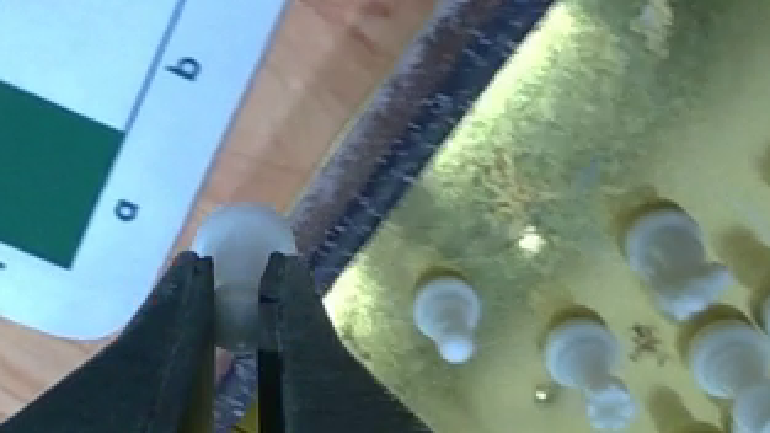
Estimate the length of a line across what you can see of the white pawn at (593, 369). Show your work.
Physical span ≈ 2.7 cm
Edges: (557, 327), (634, 417)
Span in the image = √((634 − 557)² + (417 − 327)²) = 118 px
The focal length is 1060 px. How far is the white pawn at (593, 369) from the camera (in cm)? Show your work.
Distance = focal length × physical span ÷ span in the image = 1060 × 2.7 ÷ 118 = 24.3 cm
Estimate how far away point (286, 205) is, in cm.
25.0
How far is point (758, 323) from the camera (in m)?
0.259
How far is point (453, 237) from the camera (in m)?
0.248
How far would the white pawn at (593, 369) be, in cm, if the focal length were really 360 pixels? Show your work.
Distance = focal length × physical span ÷ span in the image = 360 × 2.7 ÷ 118 = 8.2 cm
